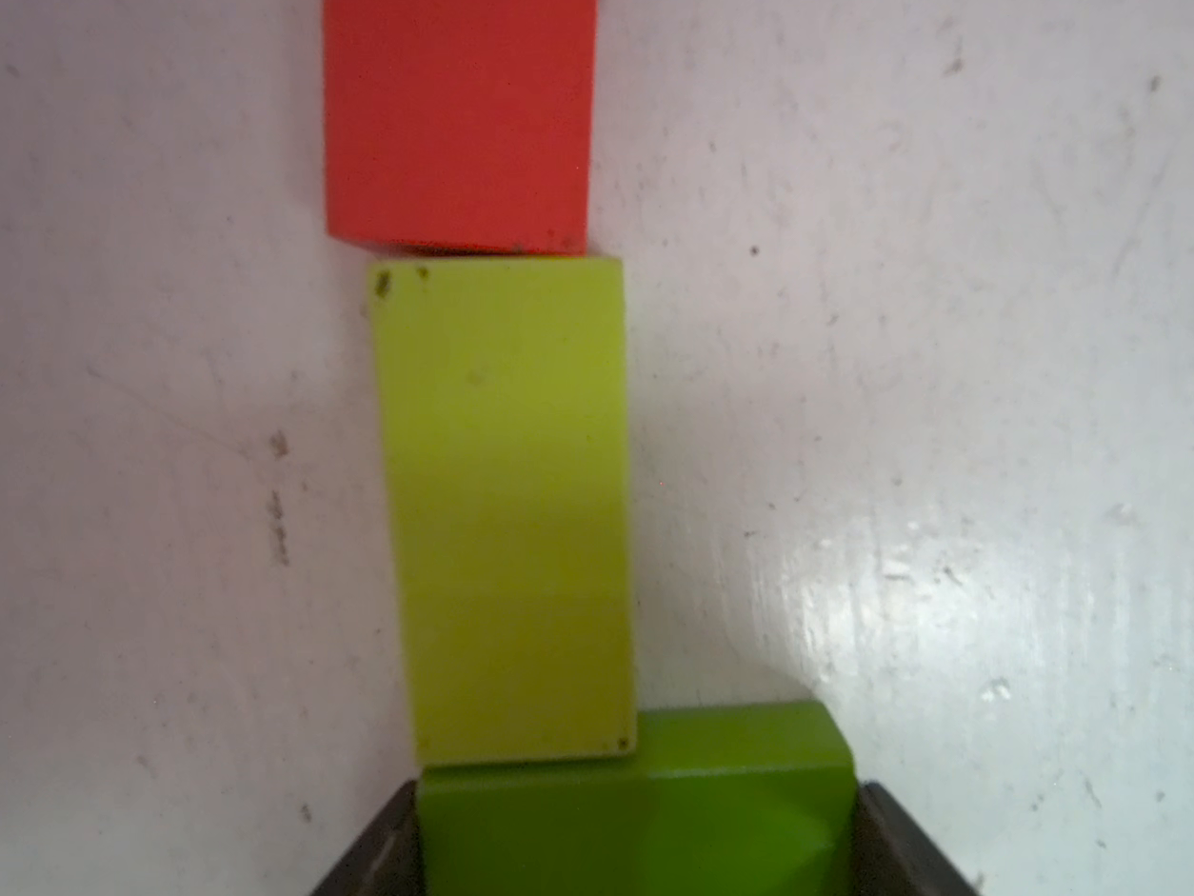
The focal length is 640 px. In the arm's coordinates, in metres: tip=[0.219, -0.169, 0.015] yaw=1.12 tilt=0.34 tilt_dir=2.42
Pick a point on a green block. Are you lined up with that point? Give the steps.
Green block: pixel (673, 850)
Going straight down, the gripper lands at: (635, 819)
Error right in the image ≈ 0.005 m
Error up in the image ≈ 0.001 m
Image right, in the arm's axes = (cos(yaw), sin(yaw)) = (cos(1.12), sin(1.12)) = (0.436, 0.900)
Image up, in the arm's axes = (-sin(yaw), cos(yaw)) = (-0.900, 0.436)
Move = error right × image right + error up × image up = 0.005 × (0.436, 0.900) + 0.001 × (-0.900, 0.436) = (0.001, 0.005) m
Goal = tip + move = (0.219, -0.169) + (0.001, 0.005) = (0.220, -0.164) m
Length of the move = √(0.001² + 0.005²) = 0.005 m
Lined up (within 0.02 m)? 0.005 < 0.02, so yes
